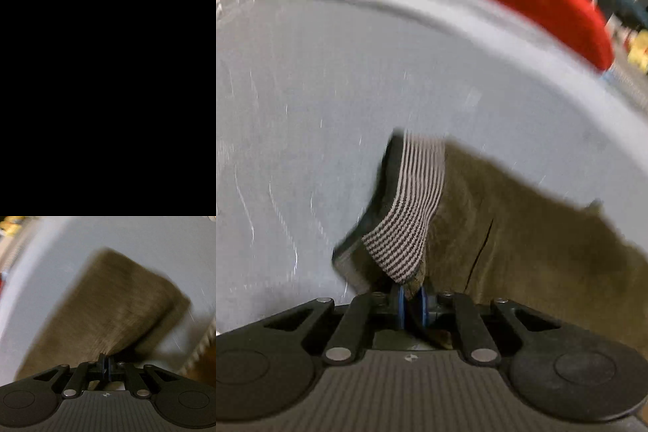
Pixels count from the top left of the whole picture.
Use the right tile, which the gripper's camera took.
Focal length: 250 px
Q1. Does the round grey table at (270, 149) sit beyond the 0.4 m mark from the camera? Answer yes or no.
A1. no

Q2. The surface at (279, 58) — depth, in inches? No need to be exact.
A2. about 10 in

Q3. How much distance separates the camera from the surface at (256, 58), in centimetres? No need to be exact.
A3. about 23 cm

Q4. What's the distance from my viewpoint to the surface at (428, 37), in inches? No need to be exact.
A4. about 14 in

